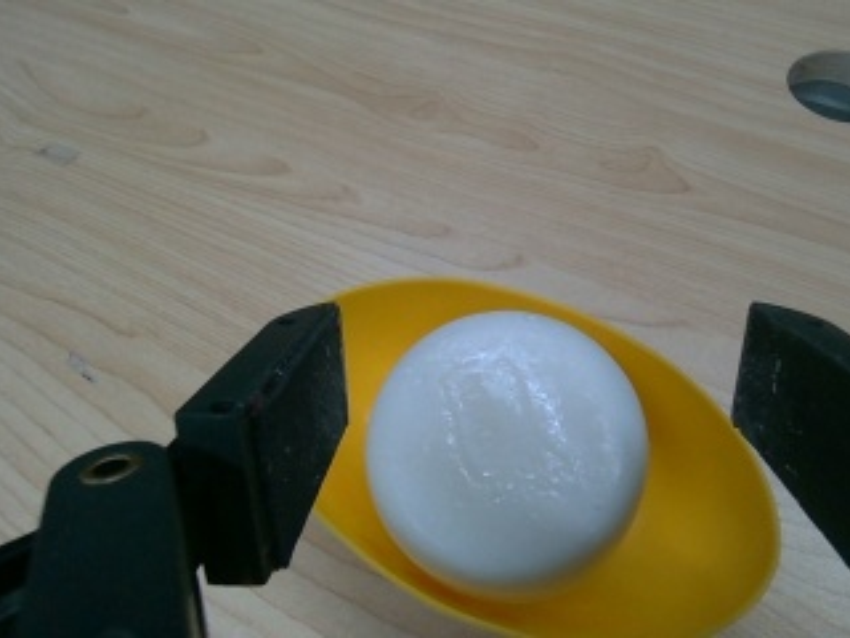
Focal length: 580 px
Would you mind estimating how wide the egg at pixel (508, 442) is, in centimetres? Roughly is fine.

Around 6 cm.

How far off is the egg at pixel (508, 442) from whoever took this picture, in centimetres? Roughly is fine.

Around 13 cm.

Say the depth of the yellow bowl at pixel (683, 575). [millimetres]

Around 128 mm.

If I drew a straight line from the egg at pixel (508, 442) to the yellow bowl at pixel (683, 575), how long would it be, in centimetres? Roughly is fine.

Around 5 cm.

